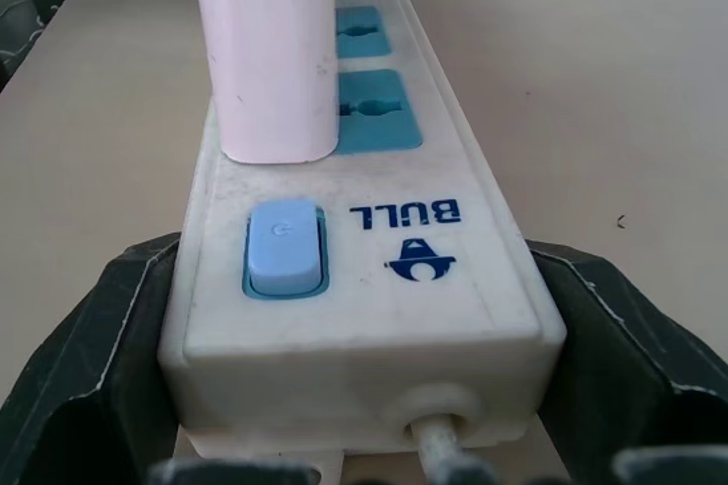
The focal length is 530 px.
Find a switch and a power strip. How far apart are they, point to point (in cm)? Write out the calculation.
Switch: at (282, 258), depth ≈ 7.5 cm
Power strip: at (433, 318), depth ≈ 7.0 cm
Difference in the image plane ≈ 2.2 cm
Depth difference = 7.5 − 7.0 = 0.5 cm
Total distance = √(difference in the image plane² + depth difference²) = √(2.2² + 0.5²) = 2.3 cm
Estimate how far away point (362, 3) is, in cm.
15.1
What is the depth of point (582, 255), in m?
0.077
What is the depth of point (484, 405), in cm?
7.3
